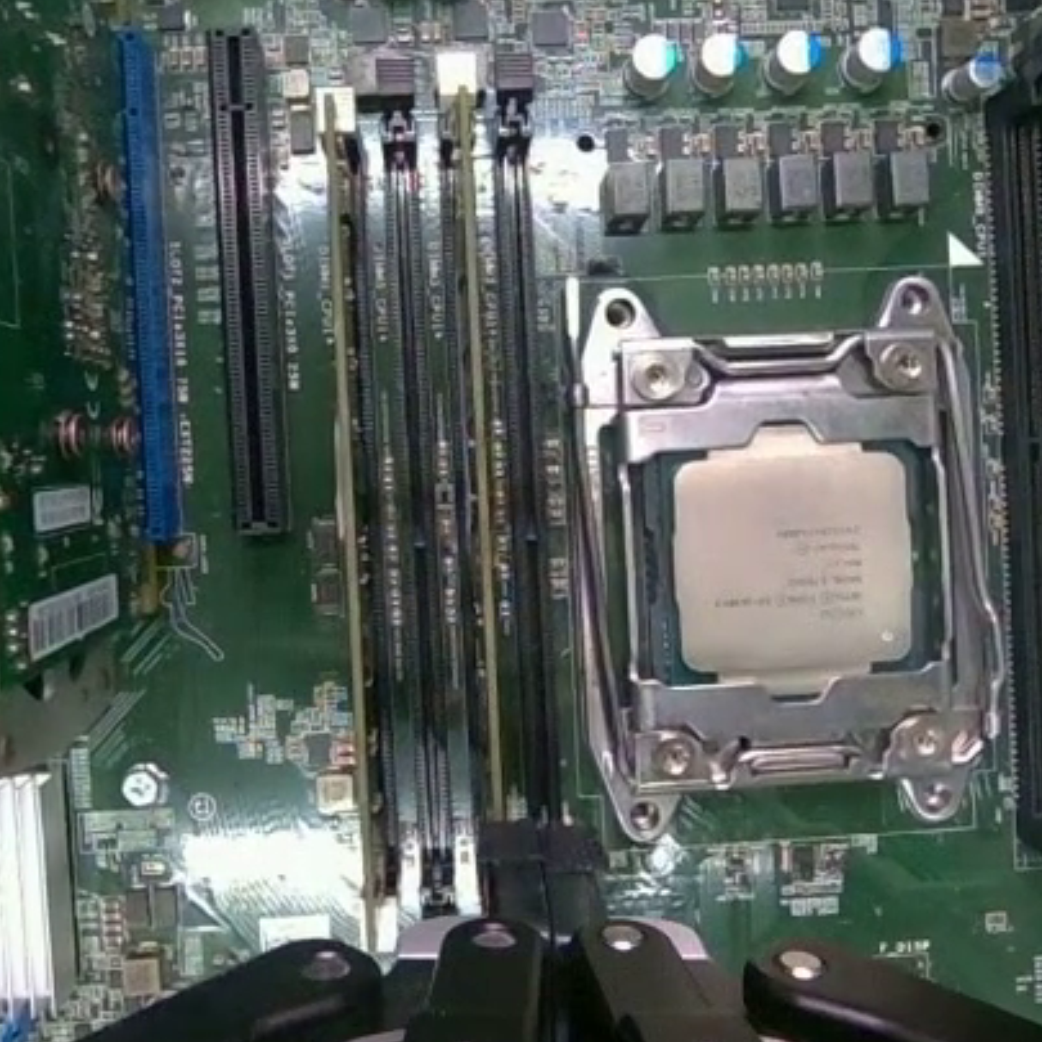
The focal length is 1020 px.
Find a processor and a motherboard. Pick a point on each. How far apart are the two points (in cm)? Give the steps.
Processor: at (796, 564), depth ≈ 18.5 cm
Motherboard: at (142, 81), depth ≈ 18.2 cm
Difference across the image ≈ 14.6 cm
Depth difference = 18.5 - 18.2 = 0.3 cm
Total distance = √(difference across the image² + depth difference²) = √(14.6² + 0.3²) = 14.6 cm
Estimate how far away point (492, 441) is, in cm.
18.9
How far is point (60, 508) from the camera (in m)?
0.14
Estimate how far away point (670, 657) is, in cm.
18.7
